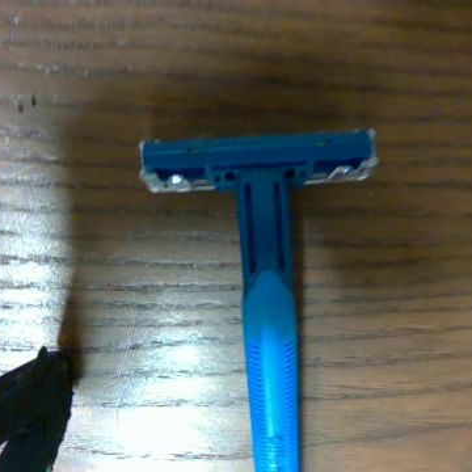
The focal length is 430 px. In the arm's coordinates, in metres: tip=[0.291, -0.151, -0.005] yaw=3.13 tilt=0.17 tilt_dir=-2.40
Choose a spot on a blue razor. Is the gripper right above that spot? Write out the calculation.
Blue razor: pixel (260, 165)
Going straight down, the gripper lands at: (277, 390)
Gap right in the picture ≈ -0.004 m
Gap up in the picture ≈ 0.050 m
Picture right, in the arm's axes = (cos(yaw), sin(yaw)) = (cos(3.13), sin(3.13)) = (-1.000, 0.012)
Picture up, in the arm's axes = (-sin(yaw), cos(yaw)) = (-0.012, -1.000)
Move = gap right * picture right + gap up * picture up = -0.004 * (-1.000, 0.012) + 0.050 * (-0.012, -1.000) = (0.003, -0.050) m
Goal = tip + move = (0.291, -0.151) + (0.003, -0.050) = (0.294, -0.201) m
Distance to move = sqrt(0.003^2 + (-0.050)^2) = 0.050 m
Lined up (within 0.02 m)? 0.050 >= 0.02, so no
